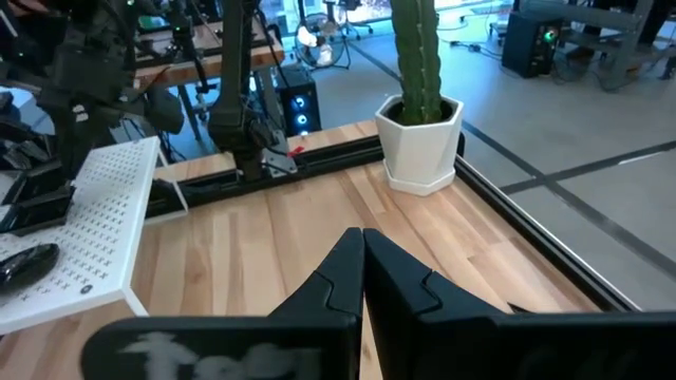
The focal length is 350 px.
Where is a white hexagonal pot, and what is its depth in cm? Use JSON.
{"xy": [418, 146], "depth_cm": 53.7}
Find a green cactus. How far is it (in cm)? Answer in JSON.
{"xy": [414, 40], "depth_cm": 49.0}
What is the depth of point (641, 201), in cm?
171.1
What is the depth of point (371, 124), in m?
0.83
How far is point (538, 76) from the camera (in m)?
3.14
